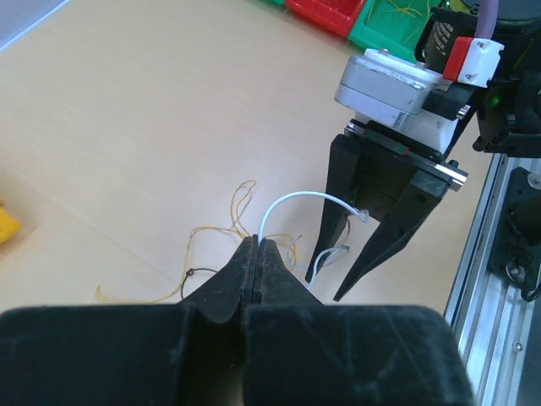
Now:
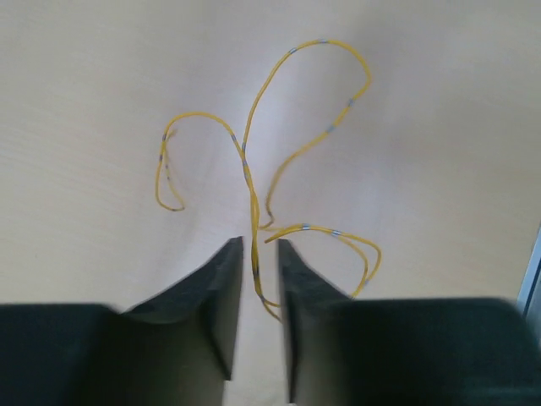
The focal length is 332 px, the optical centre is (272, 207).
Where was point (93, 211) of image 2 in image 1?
[196, 201]
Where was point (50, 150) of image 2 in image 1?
[179, 163]
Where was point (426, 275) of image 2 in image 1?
[391, 280]
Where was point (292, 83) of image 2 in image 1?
[322, 158]
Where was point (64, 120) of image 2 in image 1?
[191, 149]
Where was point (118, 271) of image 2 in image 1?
[204, 239]
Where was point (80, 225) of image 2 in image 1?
[187, 208]
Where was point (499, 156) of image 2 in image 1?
[434, 220]
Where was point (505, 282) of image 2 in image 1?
[439, 294]
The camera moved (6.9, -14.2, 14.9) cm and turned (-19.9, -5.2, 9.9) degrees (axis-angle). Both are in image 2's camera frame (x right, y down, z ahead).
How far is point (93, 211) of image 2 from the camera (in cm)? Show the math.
In image 1: (196, 201)
Lens distortion: small
Without the rotation = (196, 201) rotated by (19.9, 5.2, -9.9) degrees = (213, 93)
Shift in x = 213 - 93 = 120 px
Pixels from centre = 213 - 272 = -59 px
Depth = (focal length * move right - pixels from centre * move ahead) / shift = (332 * 6.9 - (-59) * 14.9) / 120 = (2290.8 - (-879.1)) / 120 = 3169.9 / 120 = 26.4 cm
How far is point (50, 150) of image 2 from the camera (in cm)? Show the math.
In image 1: (179, 163)
Lens distortion: small
Without the rotation = (179, 163) rotated by (19.9, 5.2, -9.9) degrees = (186, 54)
Shift in x = 186 - 50 = 136 px
Pixels from centre = 186 - 272 = -86 px
Depth = (focal length * move right - pixels from centre * move ahead) / shift = (332 * 6.9 - (-86) * 14.9) / 136 = (2290.8 - (-1281.4)) / 136 = 3572.2 / 136 = 26.3 cm
